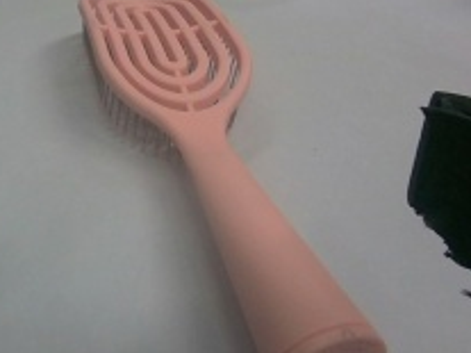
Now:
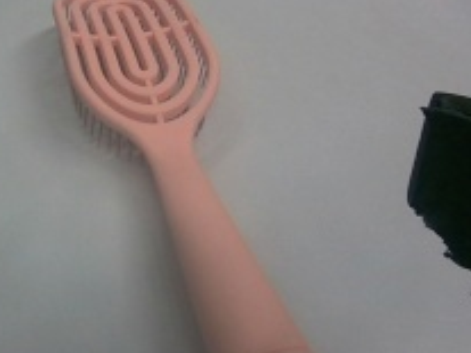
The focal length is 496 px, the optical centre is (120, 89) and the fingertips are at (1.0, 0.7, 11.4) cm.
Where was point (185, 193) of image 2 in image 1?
[222, 175]
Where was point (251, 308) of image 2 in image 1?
[302, 283]
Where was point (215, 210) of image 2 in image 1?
[255, 191]
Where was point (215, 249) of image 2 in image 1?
[258, 226]
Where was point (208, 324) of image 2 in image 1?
[253, 303]
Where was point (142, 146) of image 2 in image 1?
[172, 133]
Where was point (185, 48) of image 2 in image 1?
[215, 44]
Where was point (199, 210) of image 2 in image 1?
[237, 190]
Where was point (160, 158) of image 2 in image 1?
[192, 143]
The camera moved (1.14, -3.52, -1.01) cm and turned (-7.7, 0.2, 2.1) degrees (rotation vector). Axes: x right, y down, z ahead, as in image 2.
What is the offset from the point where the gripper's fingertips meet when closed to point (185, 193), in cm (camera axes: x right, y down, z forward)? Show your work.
In image 1: (222, 175)
Lens distortion: small
Without the rotation = (222, 175) rotated by (7.7, -0.2, -2.1) degrees = (221, 104)
Parallax in y = 104 - 193 = -89 px
Pixels from centre = 104 - 89 = 15 px
Depth = (focal length * move down - pixels from centre * move ahead) / parallax = (496 * (-3.52) - 15 * (-1.01)) / (-89) = (-1745.92 - (-15.15)) / (-89) = -1730.77 / (-89) = 19.4 cm
Right of the camera = (x - centre x) * depth / focal length = (185 - 120) * 19.4 / 496 = 2.5 cm
Down from the camera = (y - centre y) * depth / focal length = (193 - 89) * 19.4 / 496 = 4.1 cm
From the fingertips = (right, down, depth) - fingertips = (2.5, 4.1, 19.4) - (1.0, 0.7, 11.4) = (1.5, 3.4, 8.0) cm
Is that point where the fingertips would close? no
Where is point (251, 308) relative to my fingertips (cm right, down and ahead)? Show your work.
In image 1: (302, 283)
Lens distortion: small
Without the rotation = (302, 283) rotated by (7.7, -0.2, -2.1) degrees = (298, 203)
Parallax in y = 203 - 308 = -105 px
Pixels from centre = 203 - 89 = 114 px
Depth = (focal length * move down - pixels from centre * move ahead) / parallax = (496 * (-3.52) - 114 * (-1.01)) / (-105) = (-1745.92 - (-115.14)) / (-105) = -1630.78 / (-105) = 15.5 cm
Right of the camera = (x - centre x) * depth / focal length = (251 - 120) * 15.5 / 496 = 4.1 cm
Down from the camera = (y - centre y) * depth / focal length = (308 - 89) * 15.5 / 496 = 6.8 cm
From the fingertips = (right, down, depth) - fingertips = (4.1, 6.8, 15.5) - (1.0, 0.7, 11.4) = (3.1, 6.1, 4.1) cm
Is that point where the fingertips would close? no
